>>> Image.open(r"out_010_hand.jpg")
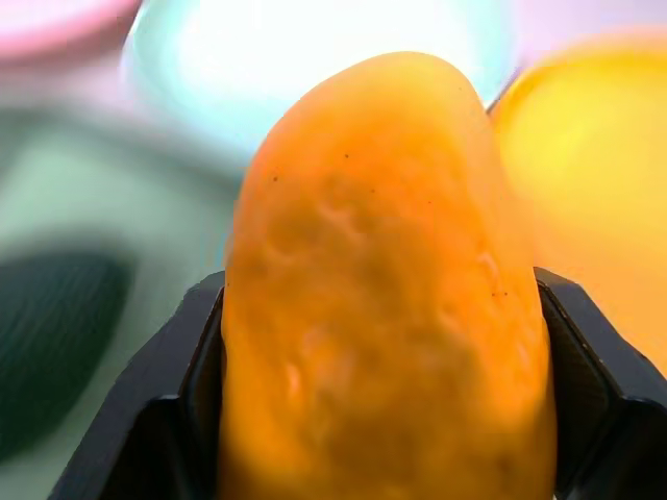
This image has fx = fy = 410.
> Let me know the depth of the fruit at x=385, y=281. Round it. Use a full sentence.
In camera coordinates, the fruit at x=385, y=281 has a depth of 2 inches.
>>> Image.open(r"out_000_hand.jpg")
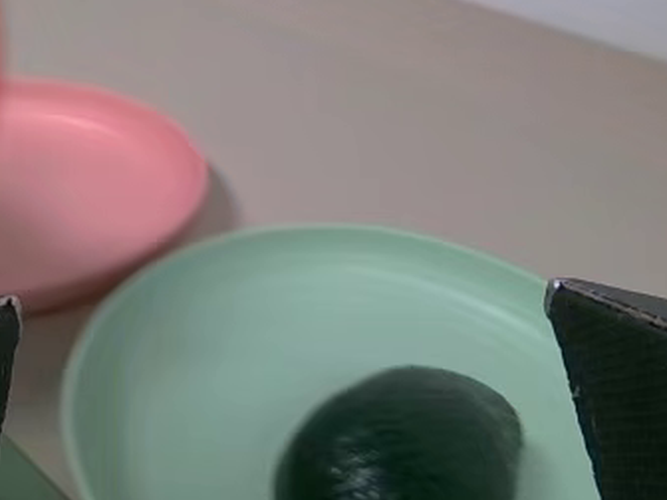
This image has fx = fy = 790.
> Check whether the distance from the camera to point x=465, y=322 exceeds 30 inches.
no
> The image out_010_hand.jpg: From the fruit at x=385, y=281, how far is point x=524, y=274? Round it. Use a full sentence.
From the fruit at x=385, y=281 to point x=524, y=274 it is 1 inch.
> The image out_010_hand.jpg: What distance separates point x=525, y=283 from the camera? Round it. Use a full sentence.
The distance from the camera to point x=525, y=283 is 3 inches.
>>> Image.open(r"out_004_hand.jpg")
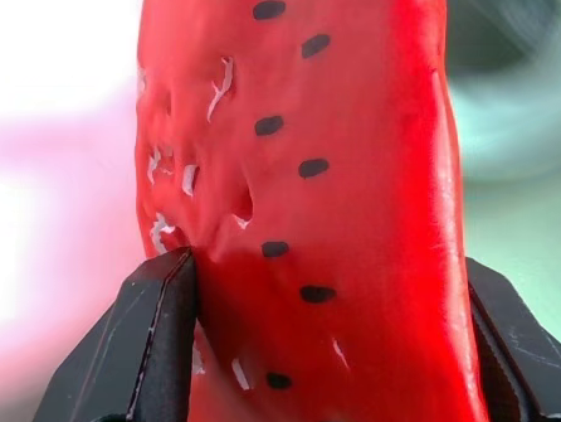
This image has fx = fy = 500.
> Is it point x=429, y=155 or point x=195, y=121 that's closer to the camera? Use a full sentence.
From the camera's viewpoint, the closer of point x=429, y=155 and point x=195, y=121 is point x=429, y=155.
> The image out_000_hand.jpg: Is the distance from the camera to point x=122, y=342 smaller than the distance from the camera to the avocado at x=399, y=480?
no
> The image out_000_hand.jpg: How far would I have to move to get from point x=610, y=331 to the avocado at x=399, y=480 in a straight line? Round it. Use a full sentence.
Going straight from point x=610, y=331 to the avocado at x=399, y=480 covers 4 inches.
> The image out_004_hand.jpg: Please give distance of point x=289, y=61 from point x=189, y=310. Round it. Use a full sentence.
Measured point to point, point x=289, y=61 and point x=189, y=310 are 2 inches apart.
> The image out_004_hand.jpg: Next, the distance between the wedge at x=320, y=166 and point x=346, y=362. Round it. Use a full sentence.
As the crow flies, the wedge at x=320, y=166 to point x=346, y=362 is 1 inch.
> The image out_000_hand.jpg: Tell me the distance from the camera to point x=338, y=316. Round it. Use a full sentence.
The photo places point x=338, y=316 at a depth of 11 inches.
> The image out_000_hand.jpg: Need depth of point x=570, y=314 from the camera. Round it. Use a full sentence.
Point x=570, y=314 has a depth from the camera of 4 inches.
